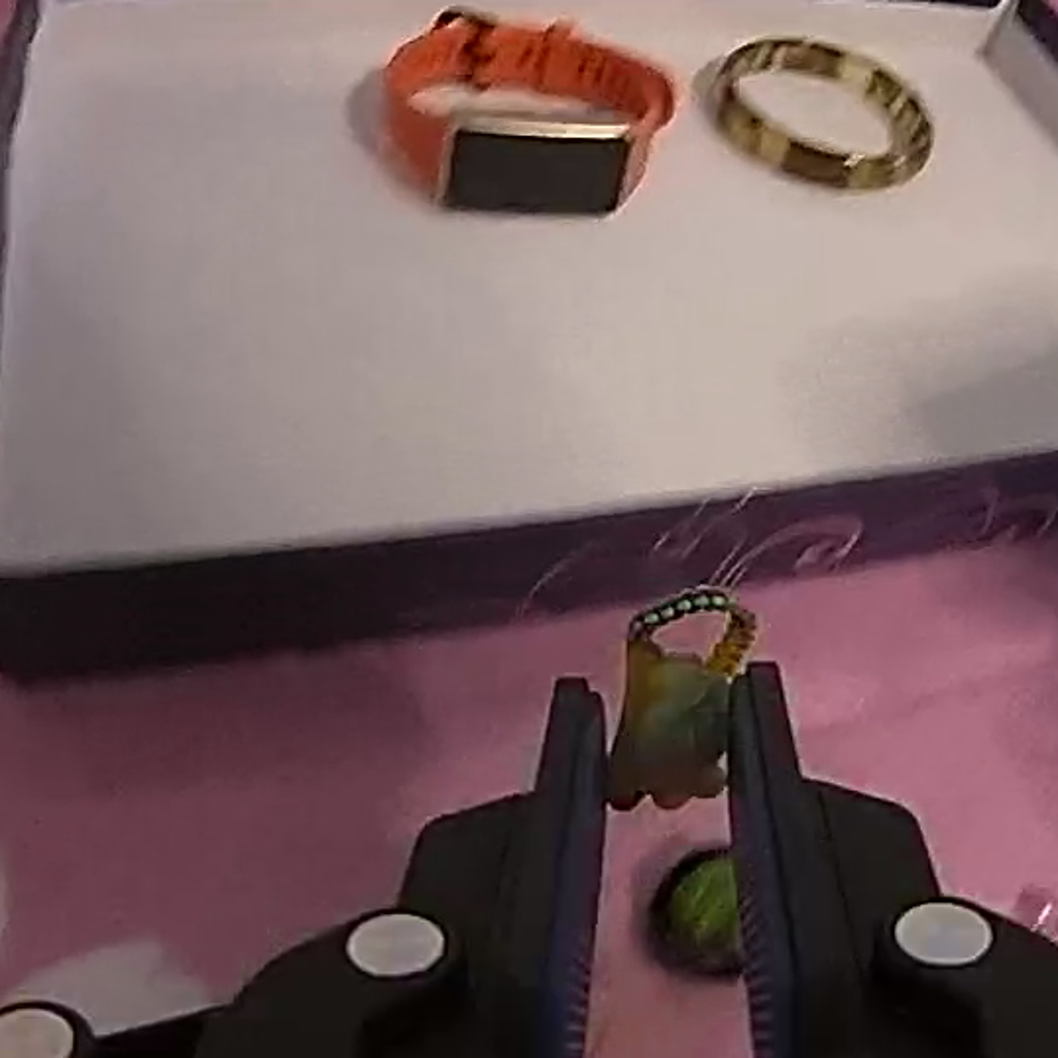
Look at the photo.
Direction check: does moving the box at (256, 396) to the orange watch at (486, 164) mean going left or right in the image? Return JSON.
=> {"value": "right"}
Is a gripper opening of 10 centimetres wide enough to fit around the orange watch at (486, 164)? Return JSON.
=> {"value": true}
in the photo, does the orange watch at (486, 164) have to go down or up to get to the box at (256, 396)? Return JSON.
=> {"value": "down"}
